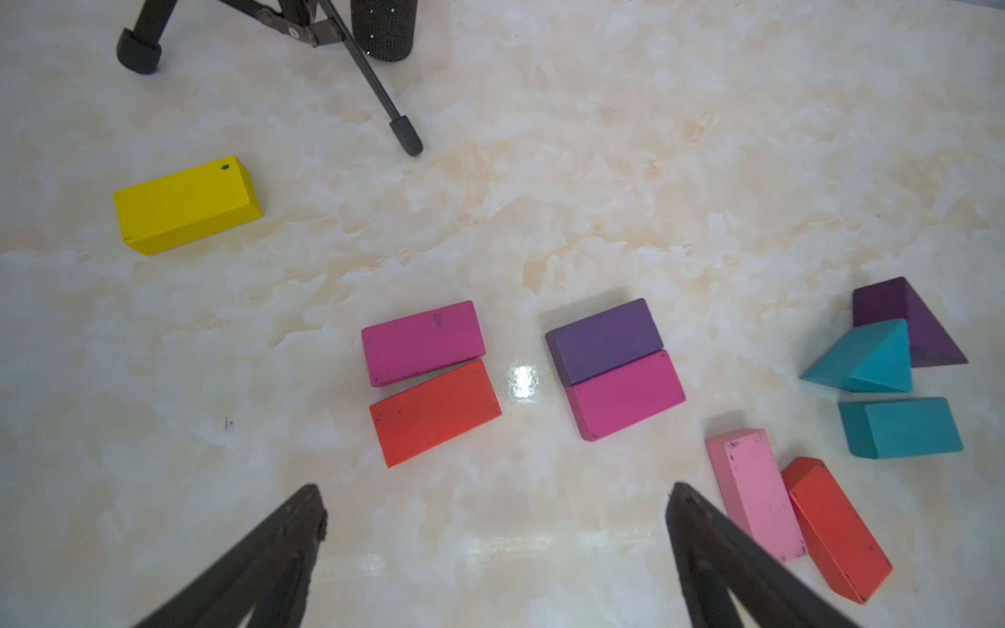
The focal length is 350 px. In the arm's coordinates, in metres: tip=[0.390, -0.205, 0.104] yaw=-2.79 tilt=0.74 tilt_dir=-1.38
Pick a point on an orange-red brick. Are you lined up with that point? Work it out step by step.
Orange-red brick: pixel (435, 413)
Where the gripper would land if lowered vertically: (472, 457)
Gap right in the image: about -0.019 m
Gap up in the image: about 0.021 m
Image right, in the arm's axes = (cos(yaw), sin(yaw)) = (cos(-2.79), sin(-2.79)) = (-0.939, -0.344)
Image up, in the arm's axes = (-sin(yaw), cos(yaw)) = (0.344, -0.939)
Move = gap right * image right + gap up * image up = -0.019 * (-0.939, -0.344) + 0.021 * (0.344, -0.939) = (0.025, -0.013) m
Goal = tip + move = (0.390, -0.205) + (0.025, -0.013) = (0.415, -0.218) m
Distance to move = sqrt(0.025^2 + (-0.013)^2) = 0.028 m
Lined up (within 0.02 m)? 0.028 >= 0.02, so no
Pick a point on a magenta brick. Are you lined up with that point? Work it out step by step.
Magenta brick: pixel (423, 343)
Where the gripper would land if lowered vertically: (472, 457)
Gap right in the image: about -0.027 m
Gap up in the image: about 0.054 m
Image right, in the arm's axes = (cos(yaw), sin(yaw)) = (cos(-2.79), sin(-2.79)) = (-0.939, -0.344)
Image up, in the arm's axes = (-sin(yaw), cos(yaw)) = (0.344, -0.939)
Move = gap right * image right + gap up * image up = -0.027 * (-0.939, -0.344) + 0.054 * (0.344, -0.939) = (0.044, -0.041) m
Goal = tip + move = (0.390, -0.205) + (0.044, -0.041) = (0.434, -0.246) m
Distance to move = sqrt(0.044^2 + (-0.041)^2) = 0.060 m
Lined up (within 0.02 m)? 0.060 >= 0.02, so no
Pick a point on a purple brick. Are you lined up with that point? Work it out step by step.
Purple brick: pixel (603, 339)
Where the gripper would land if lowered vertically: (472, 457)
Gap right in the image: about 0.071 m
Gap up in the image: about 0.057 m
Image right, in the arm's axes = (cos(yaw), sin(yaw)) = (cos(-2.79), sin(-2.79)) = (-0.939, -0.344)
Image up, in the arm's axes = (-sin(yaw), cos(yaw)) = (0.344, -0.939)
Move = gap right * image right + gap up * image up = 0.071 * (-0.939, -0.344) + 0.057 * (0.344, -0.939) = (-0.047, -0.078) m
Goal = tip + move = (0.390, -0.205) + (-0.047, -0.078) = (0.343, -0.283) m
Distance to move = sqrt((-0.047)^2 + (-0.078)^2) = 0.091 m
Lined up (within 0.02 m)? 0.091 >= 0.02, so no
